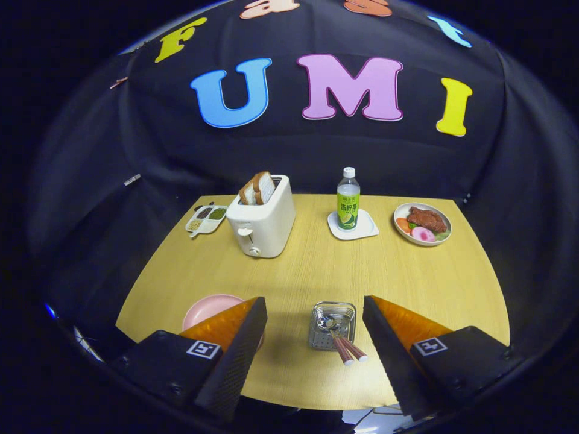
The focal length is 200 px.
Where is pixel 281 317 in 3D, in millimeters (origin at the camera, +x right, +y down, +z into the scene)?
(-25, 256, 388)

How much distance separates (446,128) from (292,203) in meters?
0.719

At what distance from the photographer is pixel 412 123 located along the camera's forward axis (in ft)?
1.874

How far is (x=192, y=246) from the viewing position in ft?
2.148

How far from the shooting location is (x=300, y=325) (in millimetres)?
360

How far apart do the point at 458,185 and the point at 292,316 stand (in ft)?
3.163

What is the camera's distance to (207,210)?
0.822m

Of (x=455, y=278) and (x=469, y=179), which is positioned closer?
(x=455, y=278)

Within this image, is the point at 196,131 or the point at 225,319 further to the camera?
the point at 196,131

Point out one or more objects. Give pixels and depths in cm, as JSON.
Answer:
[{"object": "bottle", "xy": [348, 200], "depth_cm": 50.5}, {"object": "toaster", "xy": [261, 224], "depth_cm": 46.2}, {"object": "holder", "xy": [332, 326], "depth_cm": 32.5}, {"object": "pink plate", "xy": [208, 308], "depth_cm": 42.1}, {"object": "table", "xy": [299, 271], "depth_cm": 50.1}, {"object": "small spice tray", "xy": [206, 219], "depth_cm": 76.4}]

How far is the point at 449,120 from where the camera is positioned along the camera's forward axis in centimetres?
50.3

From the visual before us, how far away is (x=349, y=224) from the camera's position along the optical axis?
1.861 ft

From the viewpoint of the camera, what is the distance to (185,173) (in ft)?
3.069

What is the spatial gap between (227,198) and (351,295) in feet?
2.503

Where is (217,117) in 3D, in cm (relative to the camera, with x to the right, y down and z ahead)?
(-32.0, -48.0, 70.2)

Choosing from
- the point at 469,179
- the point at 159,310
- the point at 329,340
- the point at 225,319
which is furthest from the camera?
the point at 469,179

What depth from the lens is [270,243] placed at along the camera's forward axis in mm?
509

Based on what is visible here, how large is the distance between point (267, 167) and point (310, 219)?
13.53 inches
